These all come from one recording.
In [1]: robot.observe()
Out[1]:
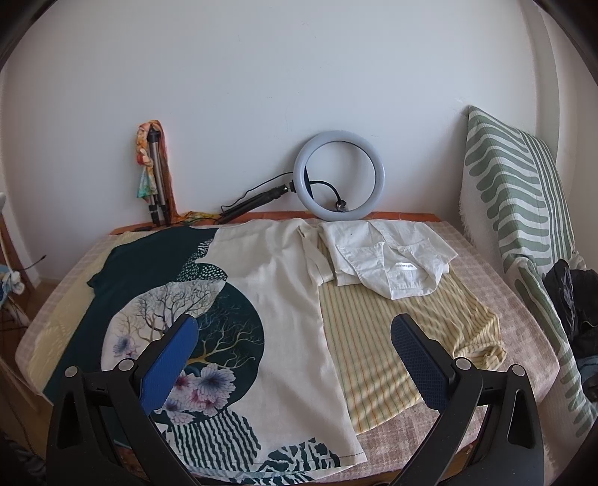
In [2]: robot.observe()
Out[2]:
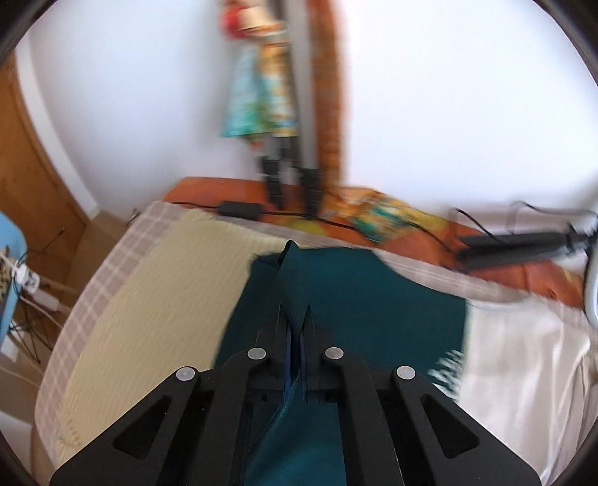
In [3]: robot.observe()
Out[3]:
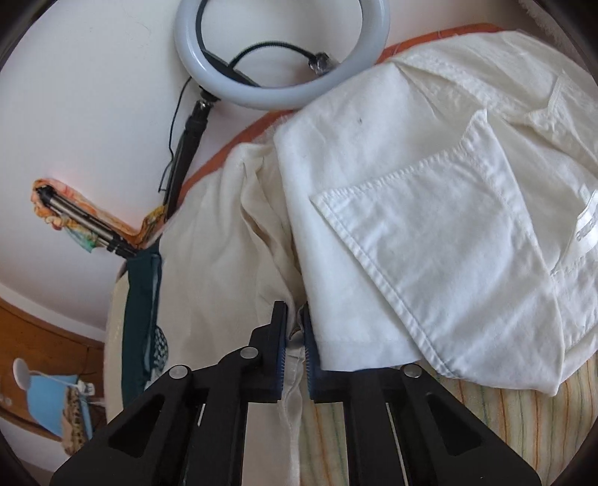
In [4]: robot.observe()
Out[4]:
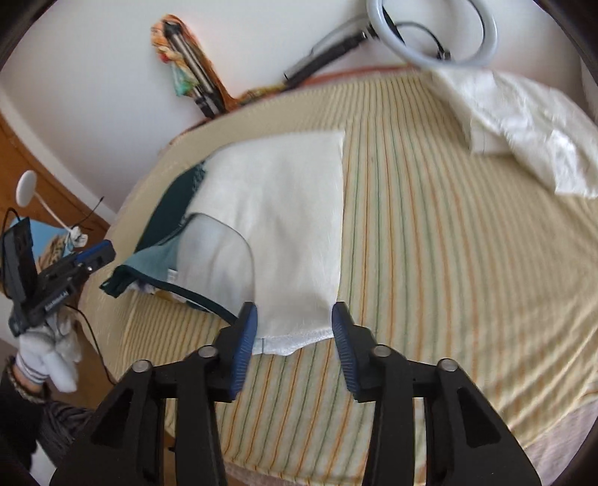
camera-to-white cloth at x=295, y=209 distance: 7.1 inches
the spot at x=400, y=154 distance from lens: 6.9 inches
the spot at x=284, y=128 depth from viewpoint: 11.4 inches
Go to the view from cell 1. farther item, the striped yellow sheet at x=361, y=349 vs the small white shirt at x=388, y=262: the small white shirt
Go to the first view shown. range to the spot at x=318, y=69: 18.5 inches
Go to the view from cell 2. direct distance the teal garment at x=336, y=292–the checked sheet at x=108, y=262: 15.0 inches
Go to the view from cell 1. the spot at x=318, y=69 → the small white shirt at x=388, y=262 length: 20.4 inches
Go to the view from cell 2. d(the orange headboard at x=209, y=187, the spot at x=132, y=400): 13.9 inches
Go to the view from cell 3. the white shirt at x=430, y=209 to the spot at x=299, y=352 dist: 3.6 inches
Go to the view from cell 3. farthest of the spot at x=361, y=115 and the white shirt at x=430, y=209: the spot at x=361, y=115
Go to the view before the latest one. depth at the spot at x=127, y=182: 14.1 inches
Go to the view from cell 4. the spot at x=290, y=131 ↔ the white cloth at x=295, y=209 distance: 6.3 inches
